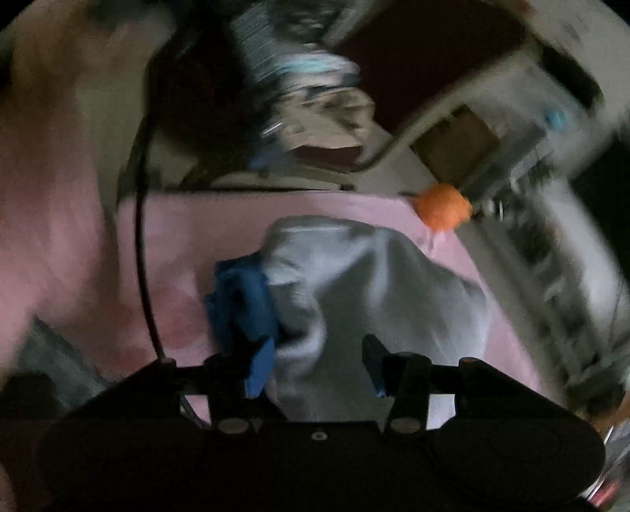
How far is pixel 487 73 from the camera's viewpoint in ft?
1.208

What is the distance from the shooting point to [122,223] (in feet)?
0.732

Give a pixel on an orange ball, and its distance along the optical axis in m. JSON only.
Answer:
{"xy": [443, 210], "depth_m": 0.516}

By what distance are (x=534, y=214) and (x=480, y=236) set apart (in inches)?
19.30

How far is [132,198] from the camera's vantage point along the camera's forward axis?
0.793 feet

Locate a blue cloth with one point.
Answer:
(240, 299)

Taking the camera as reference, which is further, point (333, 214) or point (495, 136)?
point (495, 136)

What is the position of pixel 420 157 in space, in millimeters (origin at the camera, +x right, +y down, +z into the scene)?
(817, -957, 2191)

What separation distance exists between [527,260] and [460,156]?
0.952 metres

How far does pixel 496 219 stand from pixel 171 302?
2373 mm

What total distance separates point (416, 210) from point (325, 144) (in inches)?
9.11

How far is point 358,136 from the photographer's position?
0.464m

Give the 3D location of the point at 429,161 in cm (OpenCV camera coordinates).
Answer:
(87.2, -90.4, 213.0)

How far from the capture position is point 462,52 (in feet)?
1.268

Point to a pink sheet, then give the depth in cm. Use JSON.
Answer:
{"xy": [177, 224], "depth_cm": 26.0}

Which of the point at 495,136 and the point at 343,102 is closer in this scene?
the point at 343,102

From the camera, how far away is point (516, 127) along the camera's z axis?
1.775 metres

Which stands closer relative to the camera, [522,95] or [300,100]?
[300,100]

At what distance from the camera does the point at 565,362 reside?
5.076 ft

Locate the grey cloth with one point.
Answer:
[370, 283]

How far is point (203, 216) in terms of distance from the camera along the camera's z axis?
284 millimetres
